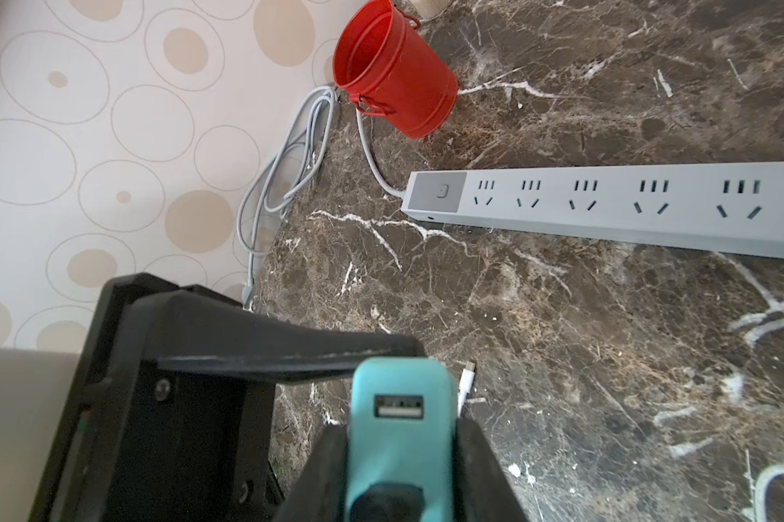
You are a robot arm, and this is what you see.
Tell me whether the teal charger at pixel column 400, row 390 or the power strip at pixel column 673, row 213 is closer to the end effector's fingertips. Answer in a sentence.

Of the power strip at pixel column 673, row 213 and the teal charger at pixel column 400, row 390, the fingertips are closer to the teal charger.

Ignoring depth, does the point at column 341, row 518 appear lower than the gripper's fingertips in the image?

Yes.

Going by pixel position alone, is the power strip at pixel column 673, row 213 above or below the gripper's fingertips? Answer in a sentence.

The power strip at pixel column 673, row 213 appears above the gripper's fingertips in the picture.

